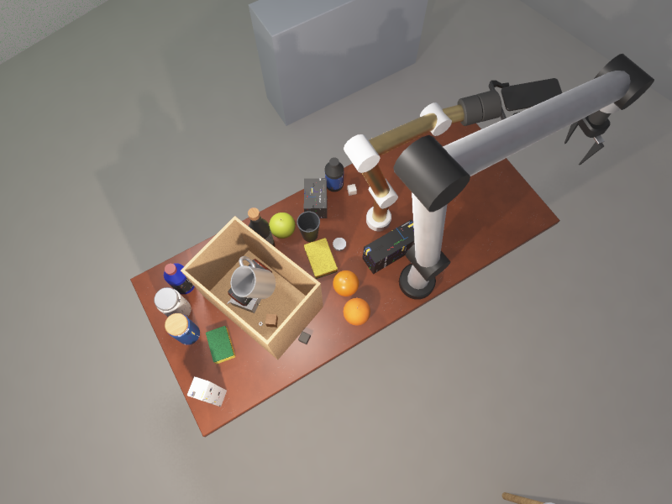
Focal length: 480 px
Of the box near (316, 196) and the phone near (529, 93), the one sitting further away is the box.
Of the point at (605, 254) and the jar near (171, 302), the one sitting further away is the point at (605, 254).
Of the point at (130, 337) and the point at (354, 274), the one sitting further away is the point at (130, 337).
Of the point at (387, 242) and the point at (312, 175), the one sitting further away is the point at (312, 175).
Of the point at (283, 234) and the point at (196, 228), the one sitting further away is the point at (196, 228).
